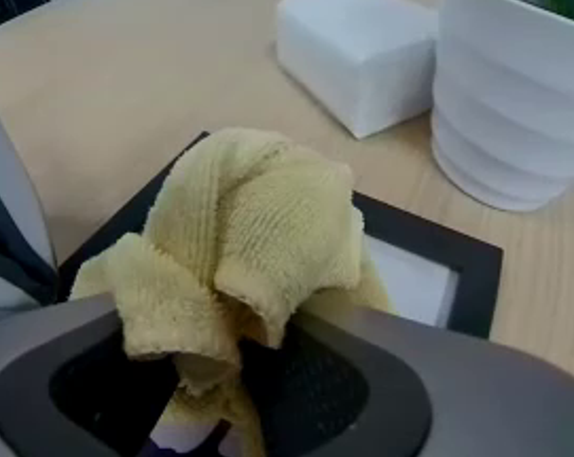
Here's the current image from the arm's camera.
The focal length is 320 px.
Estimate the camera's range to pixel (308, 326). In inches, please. 3.2 in.
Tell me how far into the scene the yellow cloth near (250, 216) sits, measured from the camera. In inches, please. 3.2 in.
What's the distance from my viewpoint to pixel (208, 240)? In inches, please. 3.1 in.
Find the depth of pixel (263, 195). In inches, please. 3.3 in.
